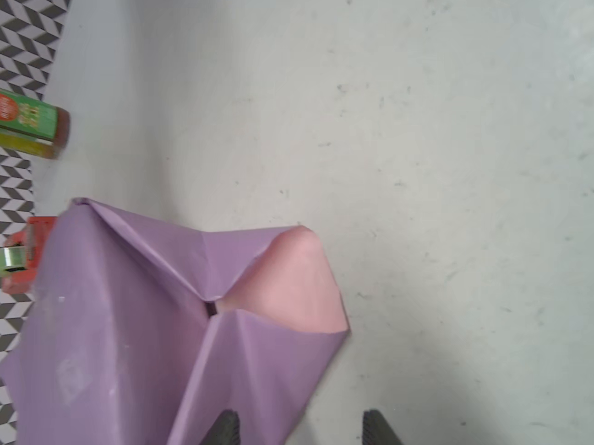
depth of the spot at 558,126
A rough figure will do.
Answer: Looks like 0.10 meters.
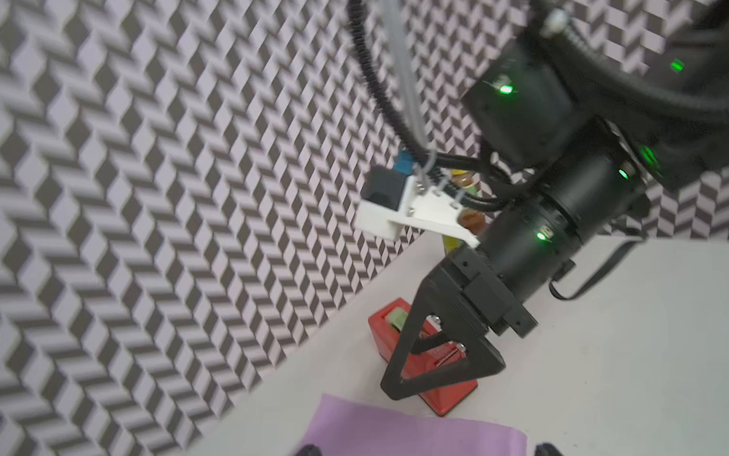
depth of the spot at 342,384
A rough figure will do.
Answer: Looks like 0.44 meters.
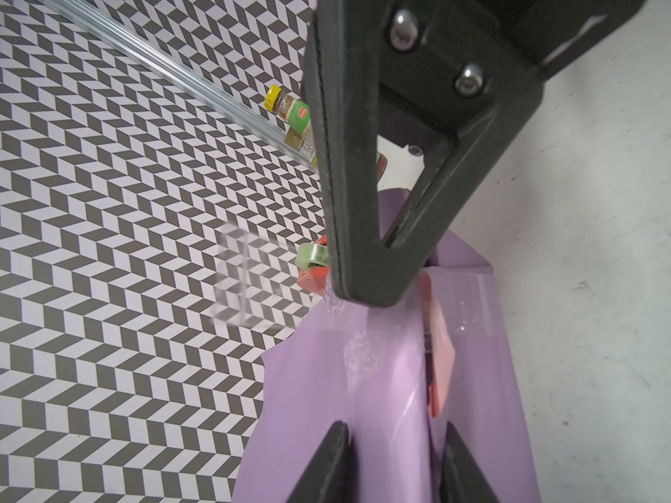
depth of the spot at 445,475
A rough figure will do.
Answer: Looks like 0.07 meters.
